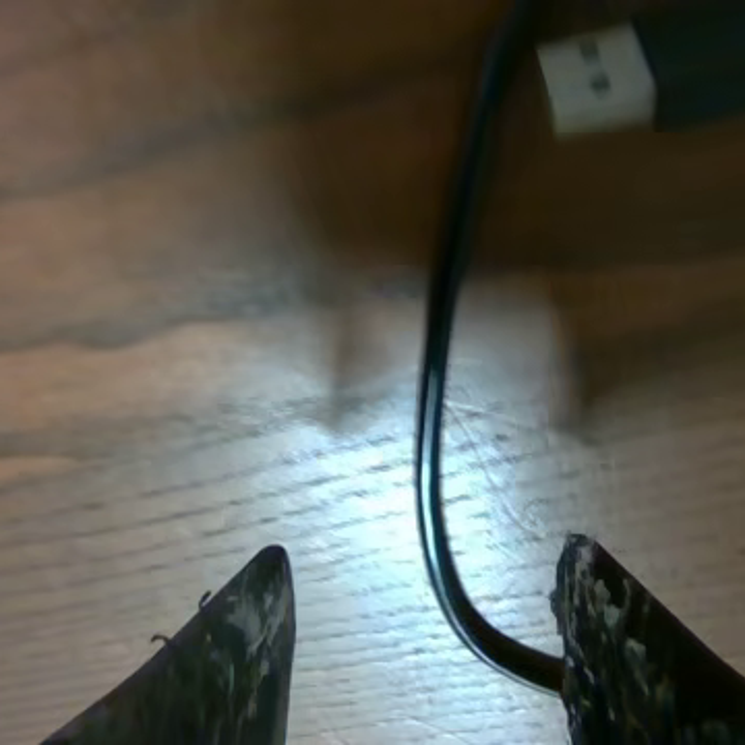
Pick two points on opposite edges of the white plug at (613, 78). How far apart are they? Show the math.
True size ≈ 1.4 cm
Endpoints: (549, 93), (650, 71)
Size in the image = sqrt((650 - 549)^2 + (93 - 71)^2) = 103 px
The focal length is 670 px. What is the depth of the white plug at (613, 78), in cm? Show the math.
Distance = focal length * true size / size in the image = 670 * 1.4 / 103 = 9.1 cm
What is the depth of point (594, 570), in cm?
8.6
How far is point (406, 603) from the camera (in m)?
0.131
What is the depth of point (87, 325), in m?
0.111
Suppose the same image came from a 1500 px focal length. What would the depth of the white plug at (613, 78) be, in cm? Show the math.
Distance = focal length * true size / size in the image = 1500 * 1.4 / 103 = 20.4 cm
